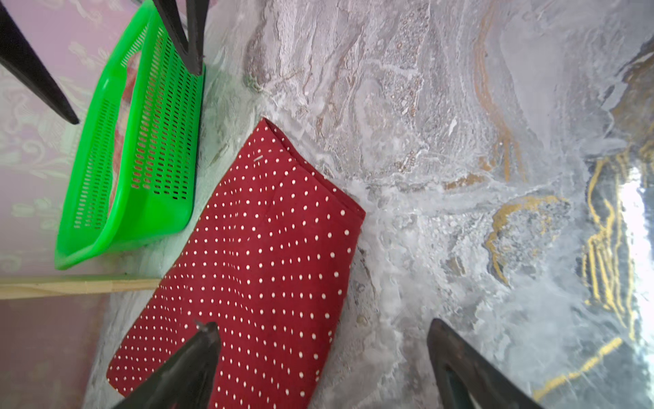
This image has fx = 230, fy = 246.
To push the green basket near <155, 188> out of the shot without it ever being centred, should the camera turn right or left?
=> right
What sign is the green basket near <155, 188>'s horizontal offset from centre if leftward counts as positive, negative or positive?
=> positive
